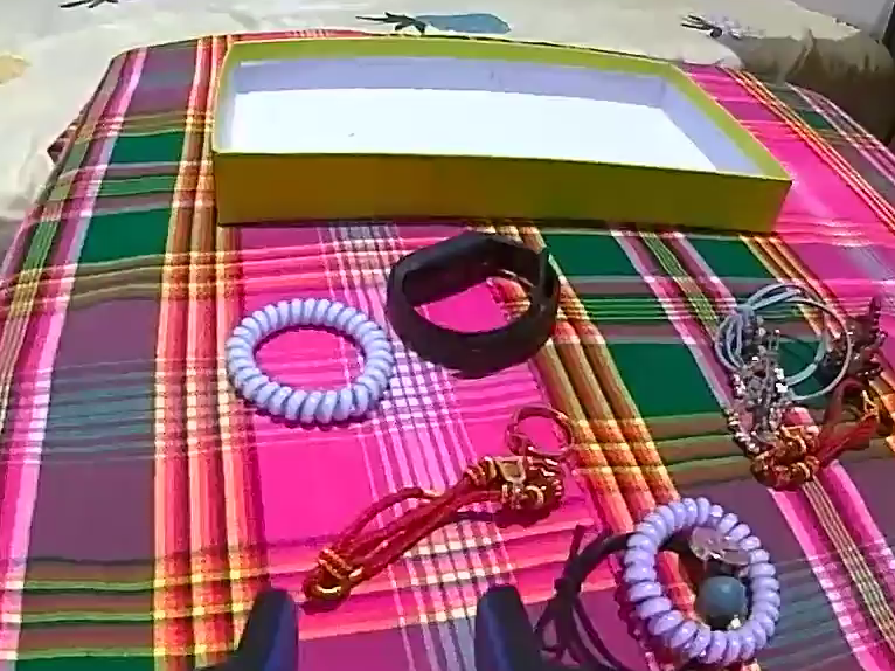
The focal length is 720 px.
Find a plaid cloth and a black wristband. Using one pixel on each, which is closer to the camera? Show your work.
Plaid cloth: pixel (110, 507), depth ≈ 19.5 cm
Black wristband: pixel (441, 270), depth ≈ 26.1 cm
Comparison: 19.5 < 26.1
Answer: plaid cloth
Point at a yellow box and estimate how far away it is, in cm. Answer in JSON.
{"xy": [499, 128], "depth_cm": 36.9}
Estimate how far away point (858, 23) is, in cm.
102.0
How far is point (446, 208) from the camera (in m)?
0.299
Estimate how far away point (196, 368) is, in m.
0.233
